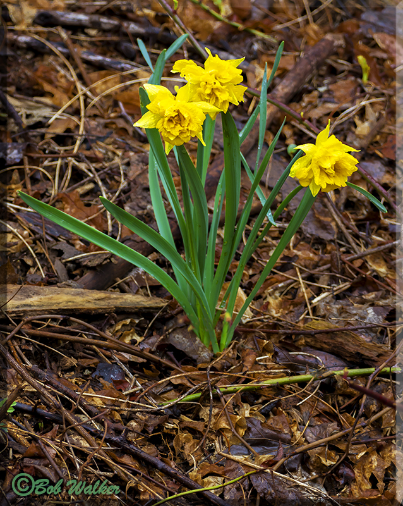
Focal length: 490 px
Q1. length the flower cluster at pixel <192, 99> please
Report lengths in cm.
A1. 11.1

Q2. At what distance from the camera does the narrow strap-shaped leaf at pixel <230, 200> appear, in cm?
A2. 50.9

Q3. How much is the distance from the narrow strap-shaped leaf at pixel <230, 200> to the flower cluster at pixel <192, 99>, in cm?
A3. 11.7

